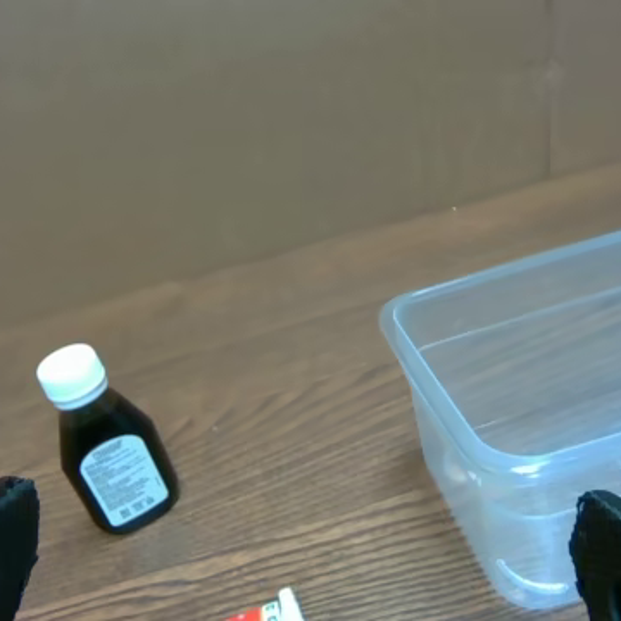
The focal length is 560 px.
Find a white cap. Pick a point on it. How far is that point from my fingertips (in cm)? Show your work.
Where the fingertips would meet: pixel (299, 510), depth ≈ 9.5 cm
White cap: pixel (69, 370), depth ≈ 27.6 cm
Ahead = object depth − fingertip depth = 27.6 − 9.5 = 18.1 cm
Right of the fingertips ≈ -11.5 cm
Down from the fingertips ≈ -0.5 cm
Distance = √(ahead² + right² + down²) = √(18.1² + (-11.5)² + (-0.5)²) = 21.5 cm
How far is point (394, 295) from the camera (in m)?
0.484
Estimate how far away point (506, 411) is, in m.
0.338
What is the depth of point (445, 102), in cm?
57.5
